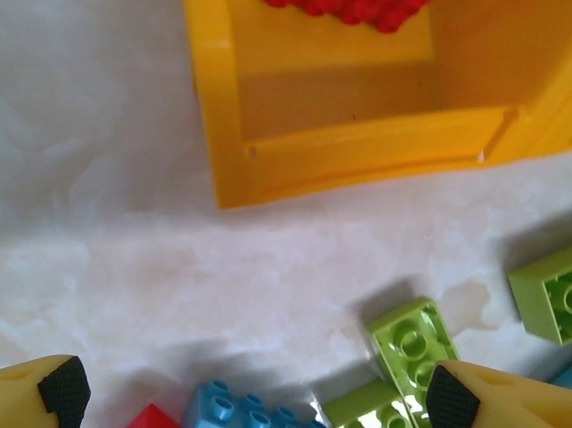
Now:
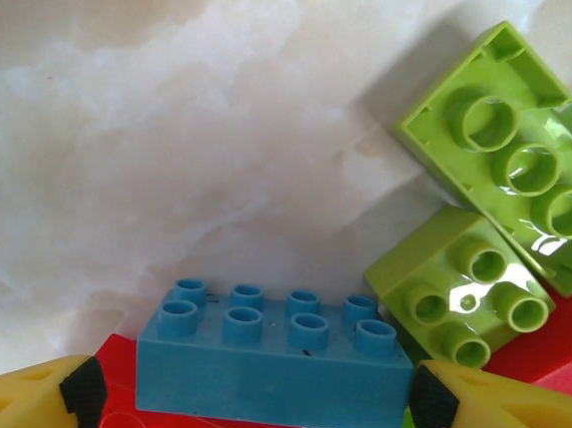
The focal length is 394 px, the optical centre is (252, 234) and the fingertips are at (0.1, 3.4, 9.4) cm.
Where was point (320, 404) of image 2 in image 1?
out of view
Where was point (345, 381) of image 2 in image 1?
out of view
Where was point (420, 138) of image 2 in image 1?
[379, 340]
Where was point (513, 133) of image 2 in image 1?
[424, 353]
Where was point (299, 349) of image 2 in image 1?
out of view
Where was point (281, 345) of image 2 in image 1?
out of view
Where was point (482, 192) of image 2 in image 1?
[401, 380]
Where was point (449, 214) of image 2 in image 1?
[381, 386]
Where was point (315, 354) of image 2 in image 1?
out of view
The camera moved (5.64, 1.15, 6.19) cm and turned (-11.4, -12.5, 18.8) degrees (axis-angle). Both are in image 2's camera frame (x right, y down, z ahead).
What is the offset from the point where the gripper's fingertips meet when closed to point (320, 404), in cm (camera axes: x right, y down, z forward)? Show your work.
Same point in image 1: out of view, so can't triangulate
Depth: about 9.1 cm
Right of the camera = (x - centre x) * depth / focal length = (320 - 252) * 9.1 / 394 = 1.6 cm
Down from the camera = (y - centre y) * depth / focal length = (404 - 234) * 9.1 / 394 = 3.9 cm
Offset = (right, down, depth) - fingertips = (1.6, 3.9, 9.1) - (0.1, 3.4, 9.4) = (1.5, 0.5, -0.3) cm
Would closing now pinch that exact spot? yes
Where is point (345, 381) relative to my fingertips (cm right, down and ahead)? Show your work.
Same point in image 1: out of view, so can't triangulate
Depth: about 8.9 cm
Right of the camera = (x - centre x) * depth / focal length = (345 - 252) * 8.9 / 394 = 2.1 cm
Down from the camera = (y - centre y) * depth / focal length = (381 - 234) * 8.9 / 394 = 3.3 cm
Offset = (right, down, depth) - fingertips = (2.1, 3.3, 8.9) - (0.1, 3.4, 9.4) = (2.0, -0.1, -0.5) cm
Would closing now pinch that exact spot? maybe
